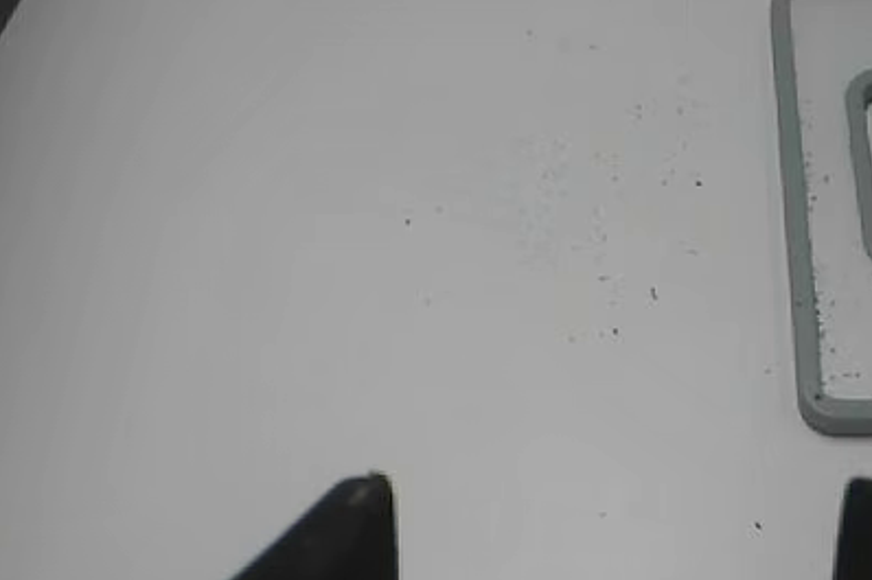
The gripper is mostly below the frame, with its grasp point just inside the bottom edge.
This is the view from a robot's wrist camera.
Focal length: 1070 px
Prompt: How far forward until the jaws are level with the board at pixel 805,219?
Options: 50.7 inches | 11.8 inches | 19.2 inches | 31.2 inches
Response: 11.8 inches

Prompt: Lateral offset direction of the board at pixel 805,219 relative to the TCP: left or right?
Options: left | right
Response: right

